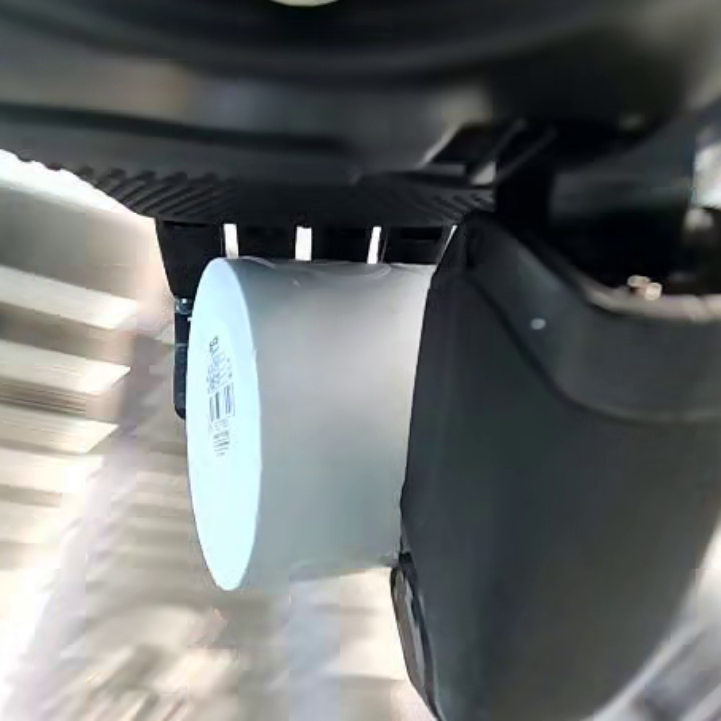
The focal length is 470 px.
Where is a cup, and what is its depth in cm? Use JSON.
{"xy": [305, 420], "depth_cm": 7.1}
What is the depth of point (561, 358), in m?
0.044
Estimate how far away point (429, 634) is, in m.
0.066
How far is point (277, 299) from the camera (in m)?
0.078
